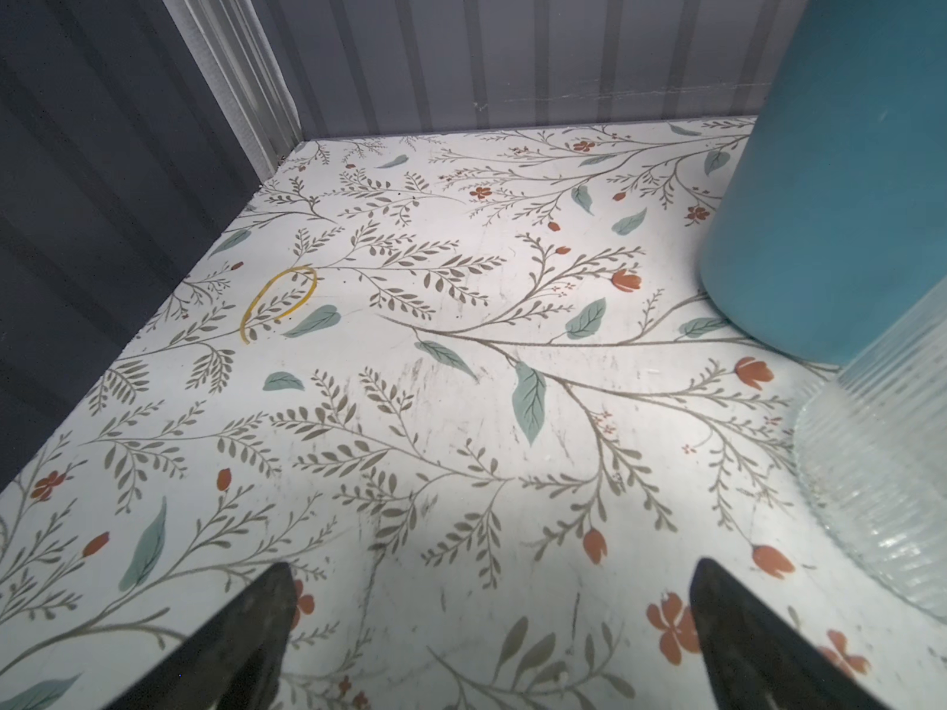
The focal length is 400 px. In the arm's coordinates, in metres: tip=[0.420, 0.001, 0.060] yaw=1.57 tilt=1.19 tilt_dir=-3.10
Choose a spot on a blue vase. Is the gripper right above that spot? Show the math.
Blue vase: pixel (906, 134)
Where the gripper would land: (504, 624)
Gap right in the image ≈ 0.123 m
Gap up in the image ≈ 0.090 m
Image right, in the arm's axes = (cos(yaw), sin(yaw)) = (cos(1.57), sin(1.57)) = (0.001, 1.000)
Image up, in the arm's axes = (-sin(yaw), cos(yaw)) = (-1.000, 0.001)
Move = gap right · image right + gap up · image up = 0.123 · (0.001, 1.000) + 0.090 · (-1.000, 0.001) = (-0.090, 0.123) m
New position = tip + move = (0.420, 0.001) + (-0.090, 0.123) = (0.330, 0.124) m
Distance to move = √((-0.090)² + 0.123²) = 0.152 m
Lined up (within 0.02 m)? 0.152 ≥ 0.02, so no
